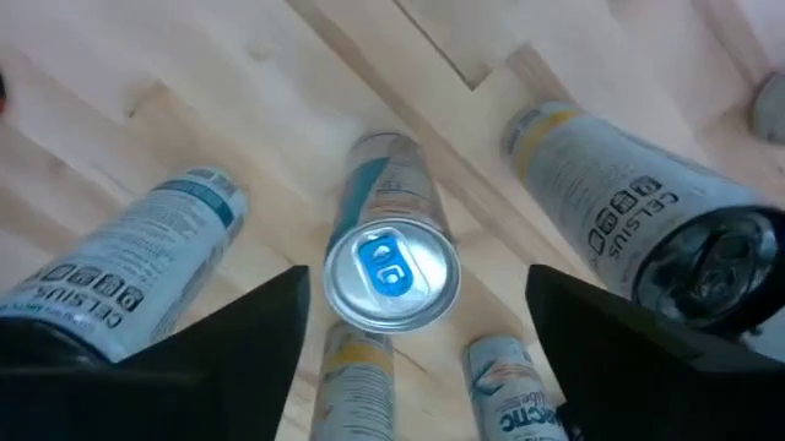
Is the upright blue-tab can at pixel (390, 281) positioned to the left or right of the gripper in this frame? Left, judging by the image.
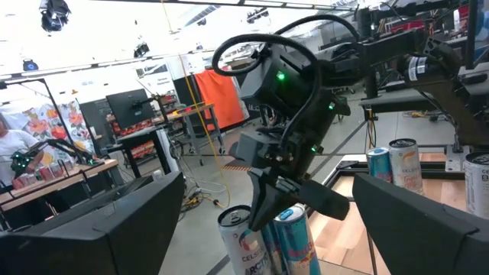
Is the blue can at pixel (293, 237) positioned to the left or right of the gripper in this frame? Right, judging by the image.
